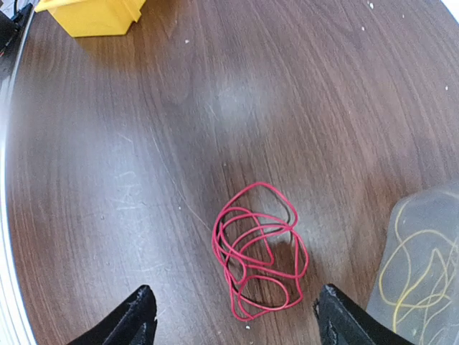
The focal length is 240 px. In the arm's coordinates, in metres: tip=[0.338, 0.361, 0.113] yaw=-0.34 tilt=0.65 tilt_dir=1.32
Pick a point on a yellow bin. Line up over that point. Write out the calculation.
Yellow bin: pixel (82, 18)
Going straight down, the gripper lands at: (244, 267)
Gap right in the image ≈ -0.182 m
Gap up in the image ≈ 0.260 m
Image right, in the arm's axes = (cos(yaw), sin(yaw)) = (cos(-0.34), sin(-0.34)) = (0.943, -0.333)
Image up, in the arm's axes = (-sin(yaw), cos(yaw)) = (0.333, 0.943)
Move = gap right · image right + gap up · image up = -0.182 · (0.943, -0.333) + 0.260 · (0.333, 0.943) = (-0.085, 0.306) m
Target = tip + move = (0.338, 0.361) + (-0.085, 0.306) = (0.253, 0.667) m
Length of the move = √((-0.085)² + 0.306²) = 0.318 m
Lined up before moving (within 0.02 m)? 0.318 ≥ 0.02, so no
